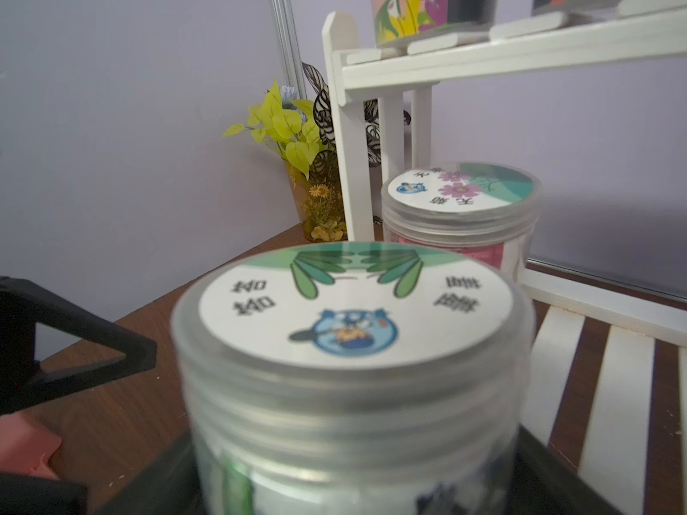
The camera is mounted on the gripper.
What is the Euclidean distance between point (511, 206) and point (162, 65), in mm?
around 595 mm
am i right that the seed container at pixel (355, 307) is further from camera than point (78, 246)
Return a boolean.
false
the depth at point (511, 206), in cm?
around 14.1 cm
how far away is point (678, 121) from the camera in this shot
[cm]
around 33.0 cm
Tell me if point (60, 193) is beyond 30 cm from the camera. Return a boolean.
true
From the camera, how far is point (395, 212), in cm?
around 16.7 cm
